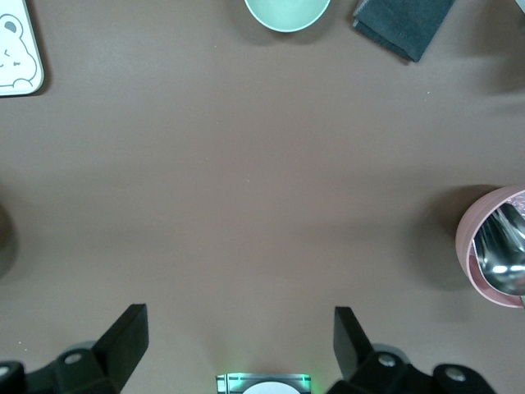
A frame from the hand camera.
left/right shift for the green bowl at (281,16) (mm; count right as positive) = +38
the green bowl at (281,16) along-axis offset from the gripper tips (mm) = 322
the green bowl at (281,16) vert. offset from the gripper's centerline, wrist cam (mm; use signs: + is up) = +285
